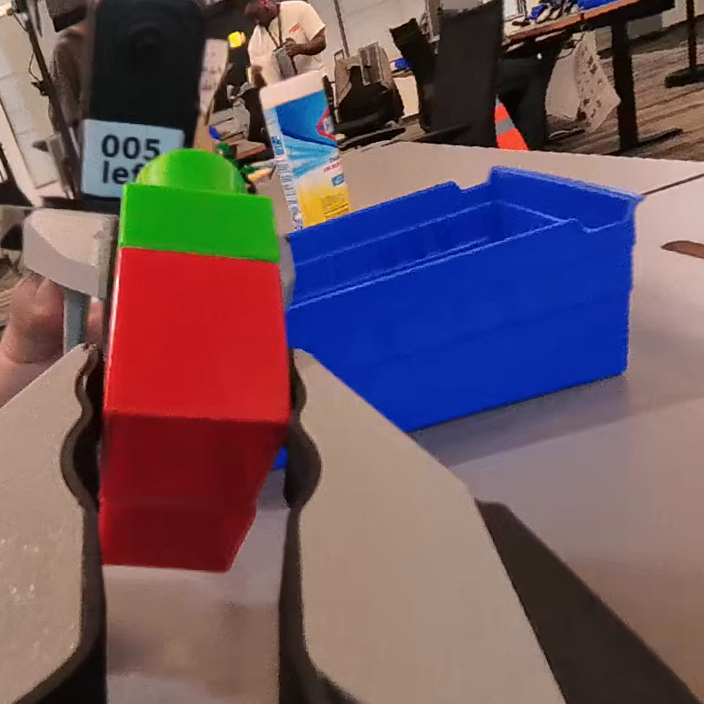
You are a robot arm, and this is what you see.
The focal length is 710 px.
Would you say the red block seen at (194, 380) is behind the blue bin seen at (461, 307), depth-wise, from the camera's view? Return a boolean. False
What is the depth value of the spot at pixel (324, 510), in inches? I'd estimate 3.6in.
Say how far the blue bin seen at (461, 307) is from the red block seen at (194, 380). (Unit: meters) Close to 0.319m.
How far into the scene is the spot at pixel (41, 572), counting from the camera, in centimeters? It's about 7.4cm away.
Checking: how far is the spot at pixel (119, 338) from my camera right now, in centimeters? 11.6cm from the camera.
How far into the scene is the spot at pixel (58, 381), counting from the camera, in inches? Estimated at 4.3in.
